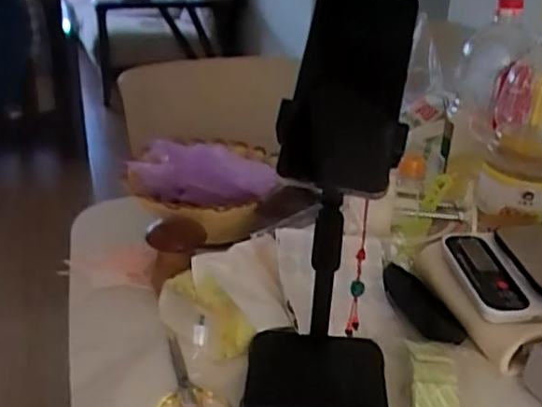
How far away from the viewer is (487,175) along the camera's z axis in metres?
0.76

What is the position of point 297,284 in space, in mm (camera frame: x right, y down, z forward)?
(25, 77, 603)

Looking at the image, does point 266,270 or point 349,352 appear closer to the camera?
point 349,352

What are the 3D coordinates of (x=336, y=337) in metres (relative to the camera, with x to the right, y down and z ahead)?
(0.060, 0.124, 0.584)

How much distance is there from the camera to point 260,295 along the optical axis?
0.59 metres

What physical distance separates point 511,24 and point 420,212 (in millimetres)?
246

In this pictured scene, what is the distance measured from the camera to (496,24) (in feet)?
2.41

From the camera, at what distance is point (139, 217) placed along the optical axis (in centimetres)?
76.6

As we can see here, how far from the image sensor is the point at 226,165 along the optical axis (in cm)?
75.4

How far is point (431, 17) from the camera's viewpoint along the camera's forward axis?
1449 millimetres

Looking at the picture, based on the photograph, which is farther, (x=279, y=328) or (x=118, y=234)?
(x=118, y=234)

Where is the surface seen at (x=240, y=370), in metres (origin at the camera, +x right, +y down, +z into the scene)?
(-0.029, 0.155, 0.584)

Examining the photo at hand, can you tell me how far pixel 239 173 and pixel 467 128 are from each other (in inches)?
11.81

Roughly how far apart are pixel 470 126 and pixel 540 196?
0.14m

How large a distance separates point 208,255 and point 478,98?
0.40 meters

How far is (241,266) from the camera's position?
1.967 feet

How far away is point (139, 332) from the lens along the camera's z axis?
63.4cm

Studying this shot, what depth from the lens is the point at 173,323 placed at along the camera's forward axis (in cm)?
62.3

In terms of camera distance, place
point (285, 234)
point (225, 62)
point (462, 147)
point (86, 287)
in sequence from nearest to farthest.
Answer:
point (285, 234) → point (86, 287) → point (462, 147) → point (225, 62)

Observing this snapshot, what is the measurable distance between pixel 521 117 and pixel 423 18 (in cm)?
78.8

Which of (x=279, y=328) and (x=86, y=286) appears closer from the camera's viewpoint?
(x=279, y=328)

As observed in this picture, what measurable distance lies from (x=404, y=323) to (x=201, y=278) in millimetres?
223

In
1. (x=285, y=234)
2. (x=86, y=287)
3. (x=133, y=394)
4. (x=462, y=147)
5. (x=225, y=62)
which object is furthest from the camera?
(x=225, y=62)
